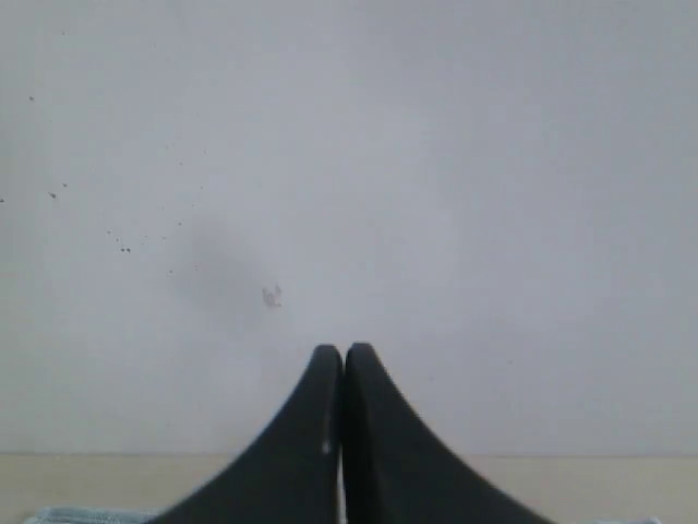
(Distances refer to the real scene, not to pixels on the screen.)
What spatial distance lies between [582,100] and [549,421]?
1.266ft

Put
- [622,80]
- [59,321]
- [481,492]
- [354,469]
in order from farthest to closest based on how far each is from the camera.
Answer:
[59,321], [622,80], [354,469], [481,492]

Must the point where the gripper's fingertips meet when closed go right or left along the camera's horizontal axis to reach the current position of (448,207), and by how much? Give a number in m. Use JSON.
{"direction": "right", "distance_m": 0.122}

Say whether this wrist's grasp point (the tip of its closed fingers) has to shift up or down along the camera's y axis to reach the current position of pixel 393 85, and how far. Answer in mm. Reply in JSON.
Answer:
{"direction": "up", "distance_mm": 211}

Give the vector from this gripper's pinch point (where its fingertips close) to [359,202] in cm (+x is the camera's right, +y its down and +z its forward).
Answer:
(1.5, -7.8, 54.2)

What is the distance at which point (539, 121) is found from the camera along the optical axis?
606 mm

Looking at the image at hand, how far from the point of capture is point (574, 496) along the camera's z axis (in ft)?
1.925

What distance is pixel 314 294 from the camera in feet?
2.297

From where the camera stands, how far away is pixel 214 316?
0.728 meters

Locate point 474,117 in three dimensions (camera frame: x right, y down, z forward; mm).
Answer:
(146, -140, 617)

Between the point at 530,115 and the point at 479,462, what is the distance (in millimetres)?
427

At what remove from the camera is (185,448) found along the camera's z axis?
0.776m

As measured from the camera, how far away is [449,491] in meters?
0.066

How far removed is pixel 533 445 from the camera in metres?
0.682

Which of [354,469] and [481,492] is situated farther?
[354,469]

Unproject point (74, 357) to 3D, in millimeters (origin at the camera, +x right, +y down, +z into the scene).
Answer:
(-387, 167, 769)

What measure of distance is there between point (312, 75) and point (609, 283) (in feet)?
1.383

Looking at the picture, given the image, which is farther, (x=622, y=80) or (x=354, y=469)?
(x=622, y=80)

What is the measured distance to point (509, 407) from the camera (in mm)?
679

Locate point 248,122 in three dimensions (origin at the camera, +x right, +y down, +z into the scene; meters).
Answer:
(-0.123, -0.144, 0.663)

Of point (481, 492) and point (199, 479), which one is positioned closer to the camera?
point (481, 492)

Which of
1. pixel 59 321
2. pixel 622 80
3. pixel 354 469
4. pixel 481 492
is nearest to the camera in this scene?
pixel 481 492

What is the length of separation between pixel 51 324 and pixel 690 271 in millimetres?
818

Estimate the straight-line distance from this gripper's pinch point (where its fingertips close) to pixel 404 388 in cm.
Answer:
60.8

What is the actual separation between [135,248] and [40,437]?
337mm

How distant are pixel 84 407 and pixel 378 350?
0.440 m

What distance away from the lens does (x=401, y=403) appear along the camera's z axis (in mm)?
89
